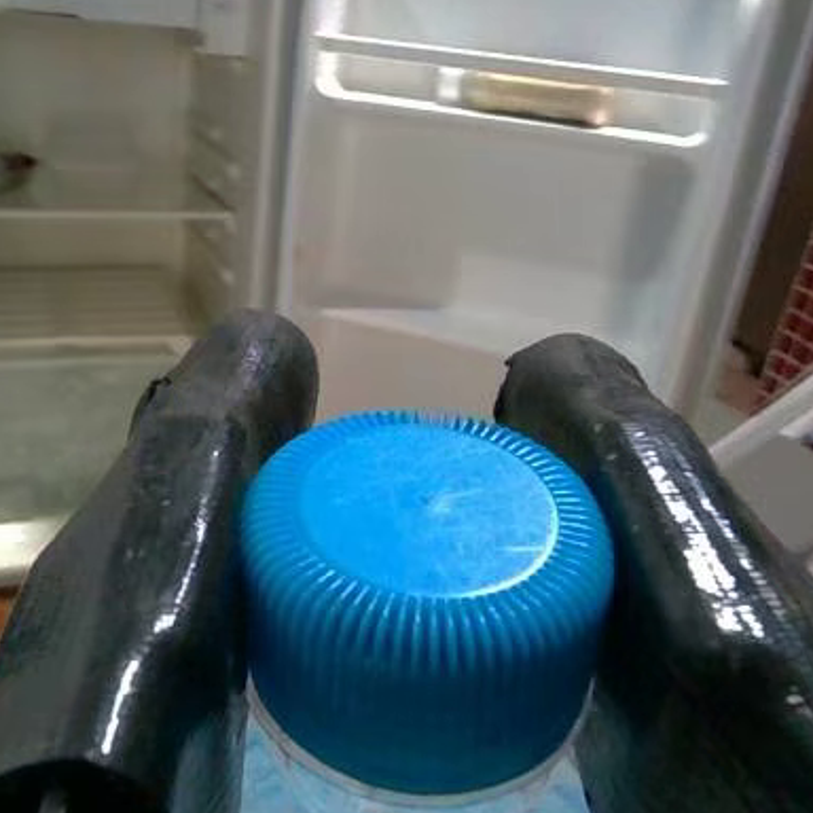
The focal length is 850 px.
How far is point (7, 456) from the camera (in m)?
1.015
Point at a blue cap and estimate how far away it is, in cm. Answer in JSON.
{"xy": [426, 551], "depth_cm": 6.4}
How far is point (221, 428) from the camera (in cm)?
7.1
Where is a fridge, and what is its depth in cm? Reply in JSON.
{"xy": [449, 128], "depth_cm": 72.8}
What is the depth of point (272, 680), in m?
0.065
